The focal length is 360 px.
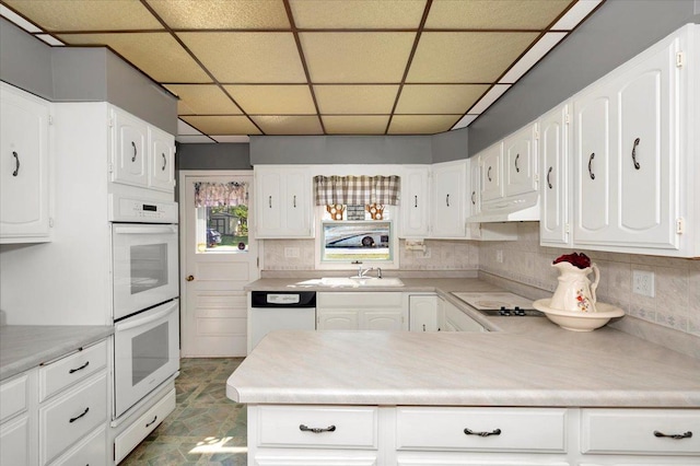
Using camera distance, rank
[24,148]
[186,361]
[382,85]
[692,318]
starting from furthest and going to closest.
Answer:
[186,361] → [382,85] → [24,148] → [692,318]

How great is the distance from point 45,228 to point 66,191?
217mm

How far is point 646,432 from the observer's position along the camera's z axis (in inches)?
46.6

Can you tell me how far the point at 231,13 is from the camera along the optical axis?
166 centimetres

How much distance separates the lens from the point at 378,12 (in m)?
1.65

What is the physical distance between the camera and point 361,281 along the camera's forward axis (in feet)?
12.3

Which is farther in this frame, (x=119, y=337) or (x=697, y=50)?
(x=119, y=337)

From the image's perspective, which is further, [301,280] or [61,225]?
[301,280]

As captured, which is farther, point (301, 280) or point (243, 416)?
point (301, 280)

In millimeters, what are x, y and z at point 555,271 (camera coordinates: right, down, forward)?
(1389, 263, 2463)

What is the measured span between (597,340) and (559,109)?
1150mm

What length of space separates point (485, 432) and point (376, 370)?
0.41 meters

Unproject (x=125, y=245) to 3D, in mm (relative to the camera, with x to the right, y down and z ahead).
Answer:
(-1294, 72, 2094)

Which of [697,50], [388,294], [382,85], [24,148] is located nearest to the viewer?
[697,50]

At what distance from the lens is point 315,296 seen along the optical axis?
3422mm

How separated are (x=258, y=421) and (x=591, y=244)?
5.14 feet

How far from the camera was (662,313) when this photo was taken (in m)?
1.58

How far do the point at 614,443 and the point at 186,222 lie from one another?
414 cm

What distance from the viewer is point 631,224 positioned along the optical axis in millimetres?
1382

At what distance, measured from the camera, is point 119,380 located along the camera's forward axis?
208 cm

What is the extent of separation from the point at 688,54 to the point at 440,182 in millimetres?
2544

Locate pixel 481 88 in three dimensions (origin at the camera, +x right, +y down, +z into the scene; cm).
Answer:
(92, -101, 254)

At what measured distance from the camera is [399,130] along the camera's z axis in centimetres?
361
